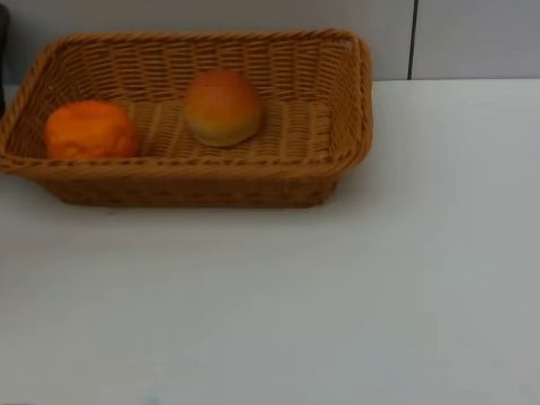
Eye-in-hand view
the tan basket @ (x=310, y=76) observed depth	619 mm.
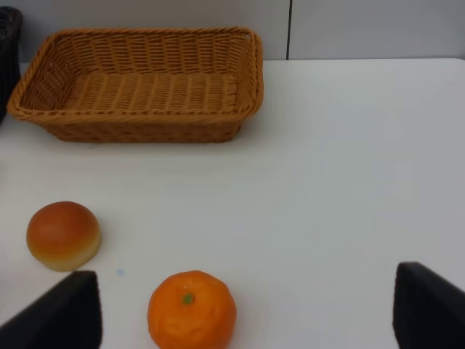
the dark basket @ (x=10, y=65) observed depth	565 mm.
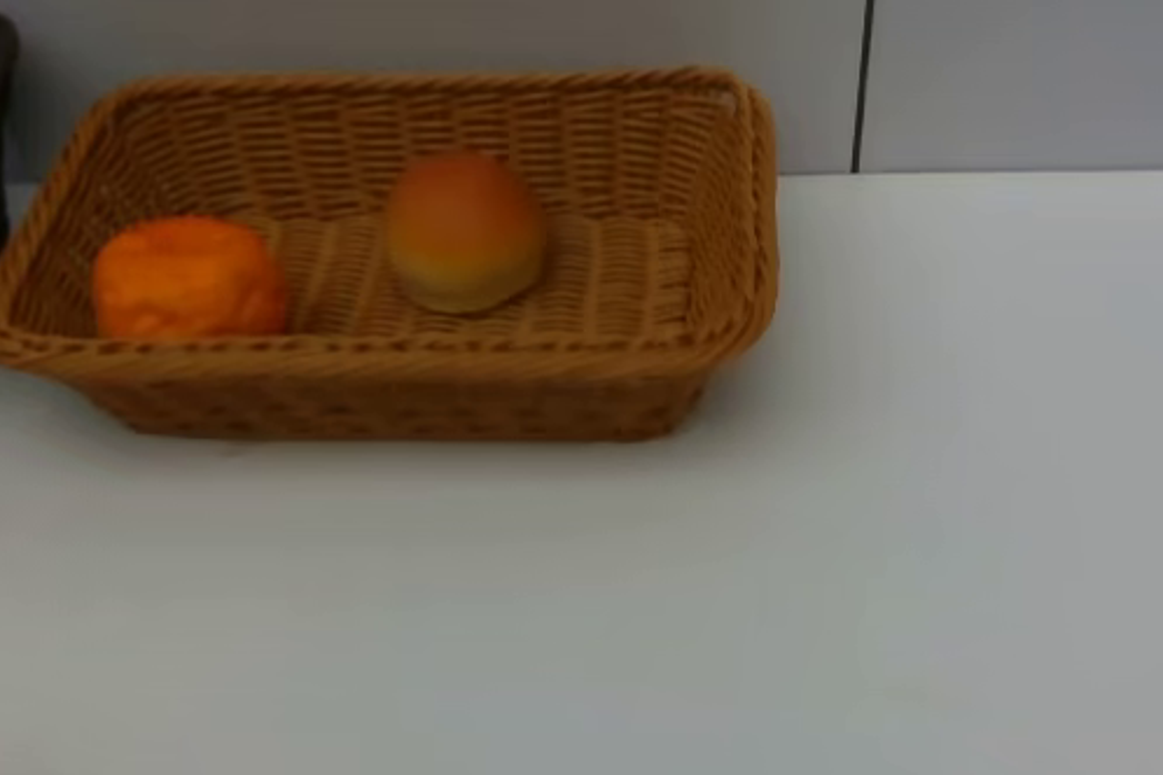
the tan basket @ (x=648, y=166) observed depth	619 mm.
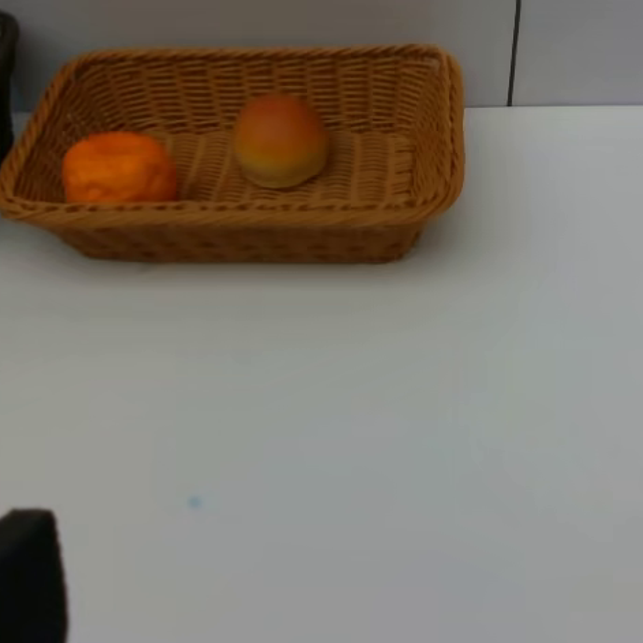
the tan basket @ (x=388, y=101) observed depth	617 mm.
